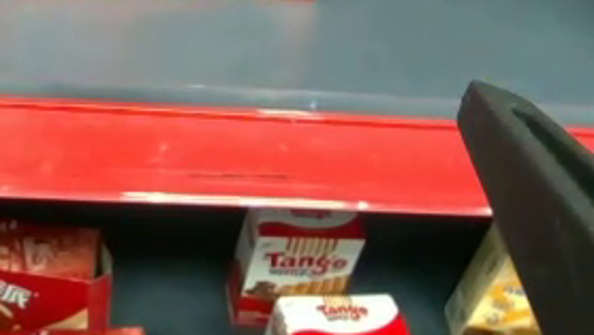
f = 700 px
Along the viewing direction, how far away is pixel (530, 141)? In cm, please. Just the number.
11.2

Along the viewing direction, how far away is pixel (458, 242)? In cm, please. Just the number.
82.0

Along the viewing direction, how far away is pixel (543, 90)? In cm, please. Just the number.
33.1

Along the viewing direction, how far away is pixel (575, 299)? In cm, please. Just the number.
10.1

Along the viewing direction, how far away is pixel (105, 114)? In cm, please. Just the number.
26.6

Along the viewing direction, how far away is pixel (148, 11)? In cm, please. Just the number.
31.3

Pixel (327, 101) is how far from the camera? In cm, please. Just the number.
29.3

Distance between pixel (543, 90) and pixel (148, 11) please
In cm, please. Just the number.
17.7

